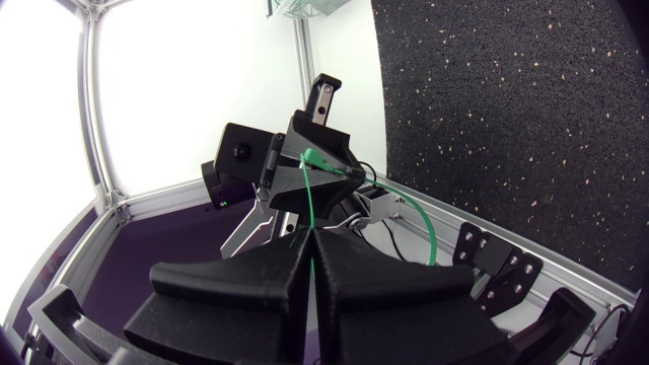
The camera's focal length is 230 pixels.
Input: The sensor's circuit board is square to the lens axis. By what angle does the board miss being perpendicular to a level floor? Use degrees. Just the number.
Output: 21
